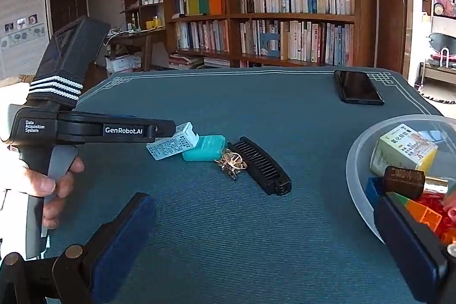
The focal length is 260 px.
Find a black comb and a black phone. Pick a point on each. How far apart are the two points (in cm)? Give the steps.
Black comb: at (265, 171), depth ≈ 26.9 cm
Black phone: at (355, 88), depth ≈ 46.5 cm
Gap across the image ≈ 20.1 cm
Depth gap = 46.5 - 26.9 = 19.6 cm
Distance = sqrt(gap across the image^2 + depth gap^2) = sqrt(20.1^2 + 19.6^2) = 28.1 cm
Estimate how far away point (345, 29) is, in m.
1.110
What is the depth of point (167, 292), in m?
0.155
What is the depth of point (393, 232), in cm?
8.8
